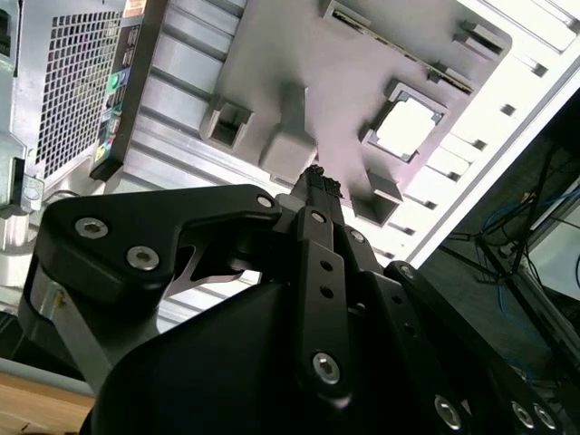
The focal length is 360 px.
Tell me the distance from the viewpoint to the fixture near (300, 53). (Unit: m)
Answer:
0.315 metres
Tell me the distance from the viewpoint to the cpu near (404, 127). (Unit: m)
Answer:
0.331 metres
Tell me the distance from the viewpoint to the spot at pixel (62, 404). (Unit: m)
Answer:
0.842 metres
